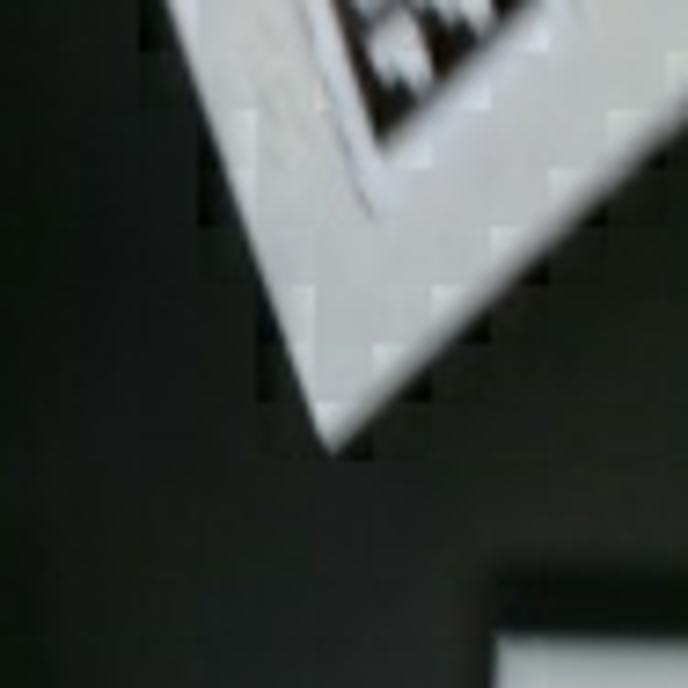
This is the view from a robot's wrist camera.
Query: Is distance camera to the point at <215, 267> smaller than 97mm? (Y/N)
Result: N
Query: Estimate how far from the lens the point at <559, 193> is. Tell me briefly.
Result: Measured from the camera, the point at <559, 193> is 139mm away.
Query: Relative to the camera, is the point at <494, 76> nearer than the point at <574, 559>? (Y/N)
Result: Y
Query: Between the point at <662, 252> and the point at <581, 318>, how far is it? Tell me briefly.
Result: Between the point at <581, 318> and the point at <662, 252>, the distance is 11mm.
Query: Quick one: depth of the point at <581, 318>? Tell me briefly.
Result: Measured from the camera, the point at <581, 318> is 156mm away.
